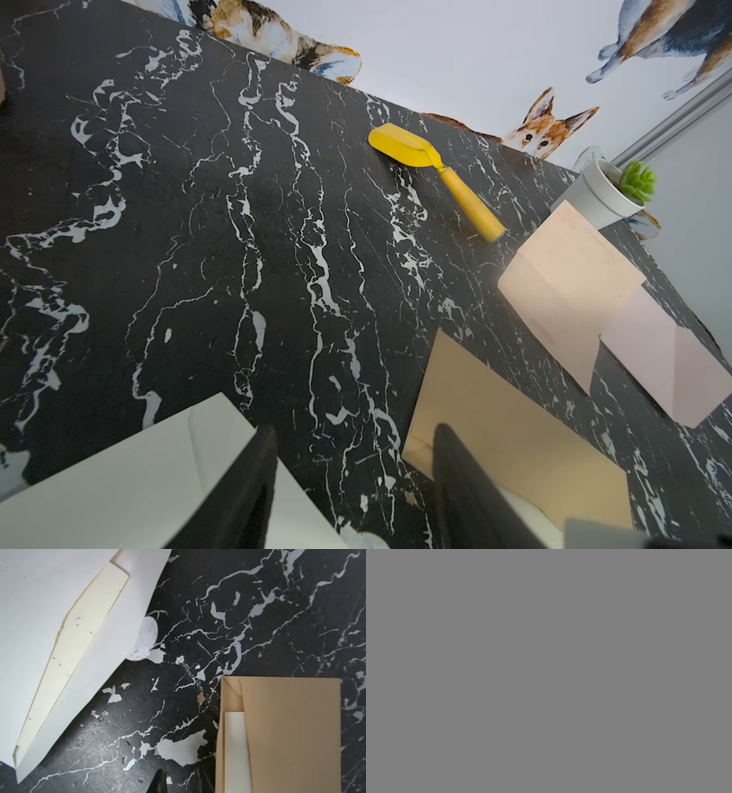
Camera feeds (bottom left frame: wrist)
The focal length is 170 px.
Along the approach vector, what's the offset from the TCP to the cream sheet at (237, 763) (inches)? Format: JSON Answer: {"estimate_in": 1.2}
Could you estimate how far the white envelope at (12, 632) is from the camera (inches)? Format: JSON Answer: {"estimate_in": 4.6}
Is the robot's tool lined up with the cream sheet at (237, 763), allowing 1 inch of error? Format: JSON Answer: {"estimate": false}
can u tell if the white envelope at (12, 632) is left or right of gripper
Format: JSON Answer: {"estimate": "left"}
